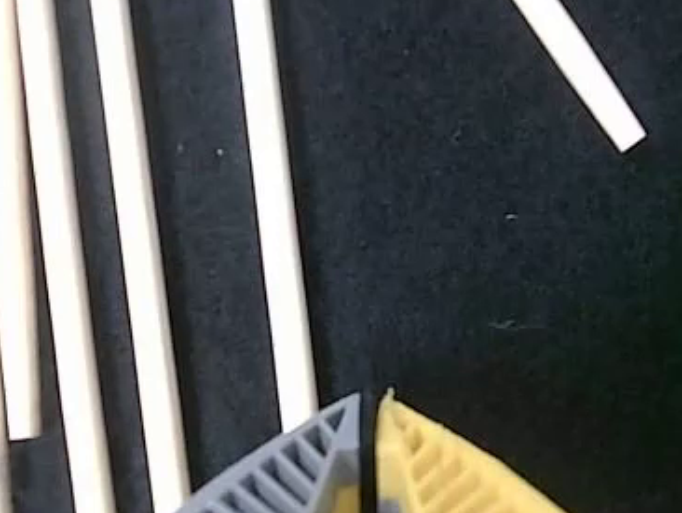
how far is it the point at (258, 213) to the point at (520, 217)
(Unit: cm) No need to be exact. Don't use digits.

Four centimetres

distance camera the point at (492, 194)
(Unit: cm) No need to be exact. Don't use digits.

Fourteen centimetres

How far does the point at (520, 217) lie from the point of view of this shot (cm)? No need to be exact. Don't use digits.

Fourteen centimetres

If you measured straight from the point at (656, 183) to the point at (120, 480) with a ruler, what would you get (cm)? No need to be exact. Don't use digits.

Ten centimetres

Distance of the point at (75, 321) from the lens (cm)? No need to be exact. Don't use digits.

Fifteen centimetres

